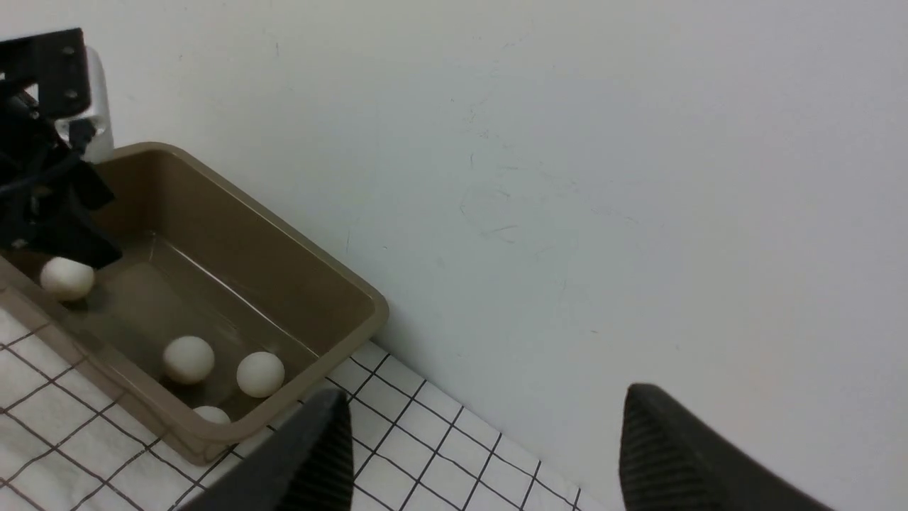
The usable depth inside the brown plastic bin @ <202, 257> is 9.5 cm.
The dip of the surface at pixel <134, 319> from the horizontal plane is 2°.
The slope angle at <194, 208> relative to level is 86°.
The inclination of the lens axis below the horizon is 32°.
